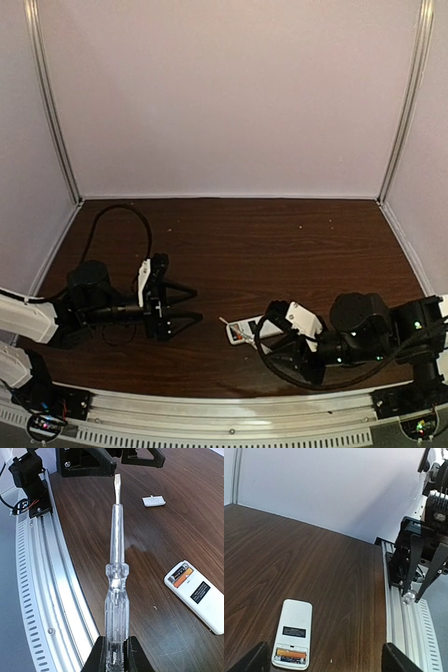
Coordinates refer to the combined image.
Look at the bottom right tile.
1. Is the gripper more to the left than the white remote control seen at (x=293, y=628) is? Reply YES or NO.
NO
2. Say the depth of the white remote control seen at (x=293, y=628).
about 0.275 m
